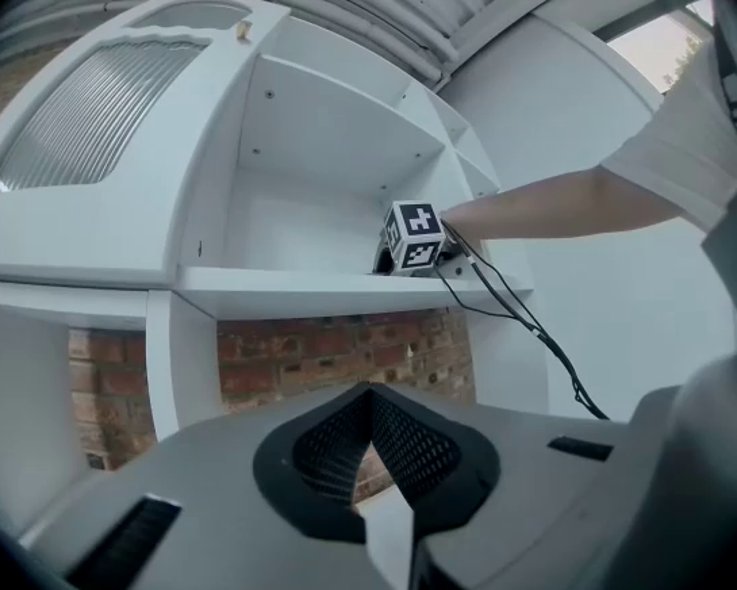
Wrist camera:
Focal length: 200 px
What's the spatial distance between point column 367, row 301 and point column 469, row 284? Roughly is fine. Use a full sentence. In the real scene, point column 367, row 301 and point column 469, row 284 are separated by 0.15 m, point to point.
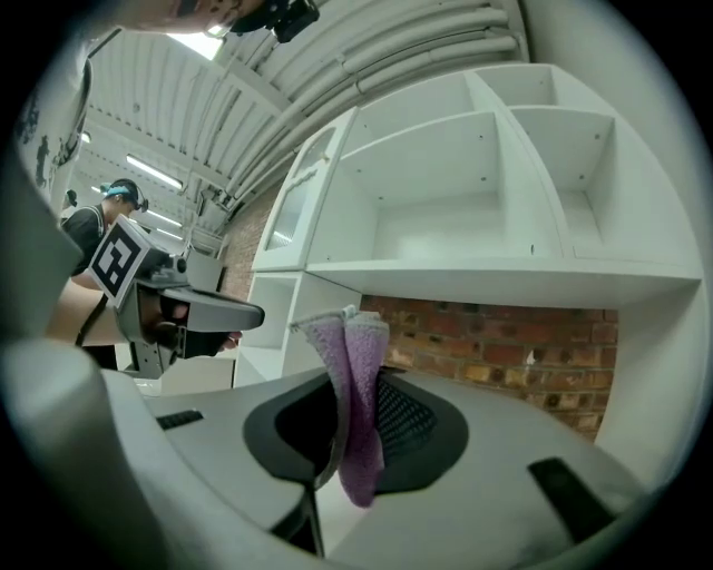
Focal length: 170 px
What's the spatial distance between point column 286, row 246 and point column 351, row 174? Roughly is fine. Use a full sentence. In the real scene, point column 286, row 246 and point column 351, row 174 are separated by 0.28 m, point to point.
